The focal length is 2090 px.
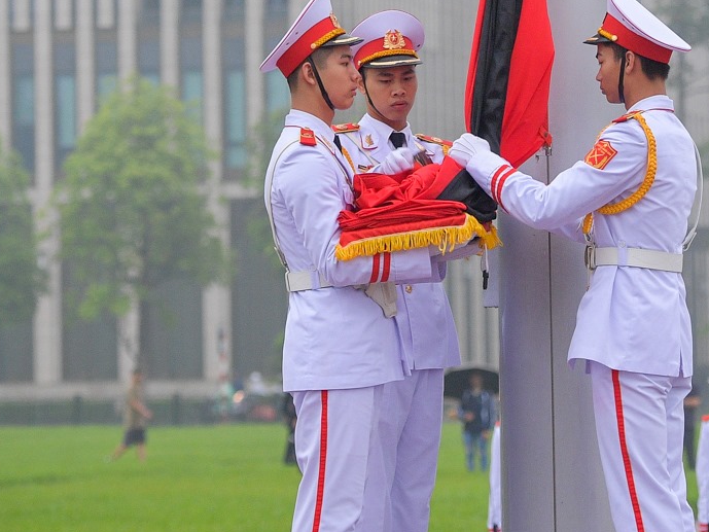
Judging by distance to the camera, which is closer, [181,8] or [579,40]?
[579,40]

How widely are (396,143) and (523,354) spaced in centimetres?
83

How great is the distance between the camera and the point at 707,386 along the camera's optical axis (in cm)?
4997

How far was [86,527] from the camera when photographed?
24553 millimetres

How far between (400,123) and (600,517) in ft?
4.81

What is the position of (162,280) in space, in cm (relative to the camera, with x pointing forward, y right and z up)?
(5840, -532, -39)

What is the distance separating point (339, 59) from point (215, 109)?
187ft

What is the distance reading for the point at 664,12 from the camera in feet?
179

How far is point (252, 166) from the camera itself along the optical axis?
57.7 metres

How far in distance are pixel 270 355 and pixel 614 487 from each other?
55555mm

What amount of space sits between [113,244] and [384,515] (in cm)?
5018

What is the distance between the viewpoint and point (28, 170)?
63.9 metres

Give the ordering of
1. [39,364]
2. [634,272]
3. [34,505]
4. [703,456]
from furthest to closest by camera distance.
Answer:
[39,364] → [34,505] → [703,456] → [634,272]

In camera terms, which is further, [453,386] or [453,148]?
[453,386]

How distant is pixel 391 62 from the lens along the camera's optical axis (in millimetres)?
6725

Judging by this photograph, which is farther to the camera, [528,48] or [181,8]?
[181,8]

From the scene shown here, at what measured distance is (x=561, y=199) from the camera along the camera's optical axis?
640 cm

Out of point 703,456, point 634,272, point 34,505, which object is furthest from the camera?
point 34,505

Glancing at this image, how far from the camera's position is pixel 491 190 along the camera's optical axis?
644 cm

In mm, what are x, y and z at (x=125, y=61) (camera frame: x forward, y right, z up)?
(64193, -7013, 6269)

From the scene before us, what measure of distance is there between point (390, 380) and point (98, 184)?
165 feet

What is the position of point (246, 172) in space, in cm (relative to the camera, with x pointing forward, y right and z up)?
(5773, -297, 258)

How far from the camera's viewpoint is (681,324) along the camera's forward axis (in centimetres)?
661
